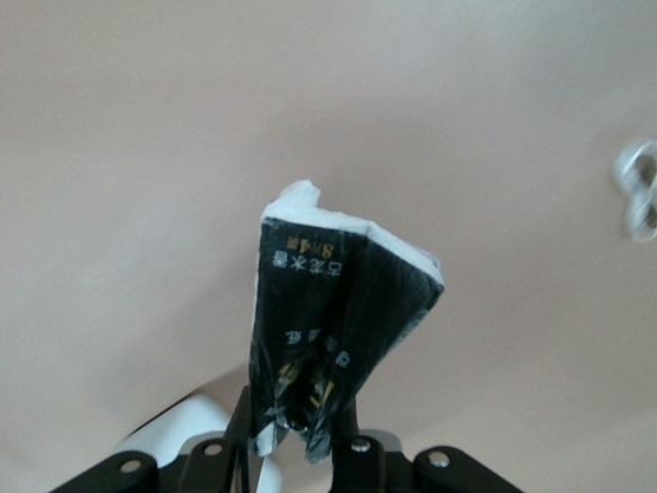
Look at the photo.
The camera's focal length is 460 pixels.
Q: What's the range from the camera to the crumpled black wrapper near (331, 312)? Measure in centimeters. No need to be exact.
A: Roughly 12 centimeters from the viewpoint.
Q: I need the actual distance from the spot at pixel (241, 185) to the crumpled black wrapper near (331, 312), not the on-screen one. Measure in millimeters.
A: Just about 288 millimeters.
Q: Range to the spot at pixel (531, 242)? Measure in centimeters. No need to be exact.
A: I'd say 37 centimeters.
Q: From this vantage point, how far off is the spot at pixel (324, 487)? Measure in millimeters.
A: Looks like 505 millimeters.
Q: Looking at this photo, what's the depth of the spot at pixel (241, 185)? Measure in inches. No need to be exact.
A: Somewhere near 15 inches.
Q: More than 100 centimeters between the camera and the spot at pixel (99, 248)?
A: Nope.
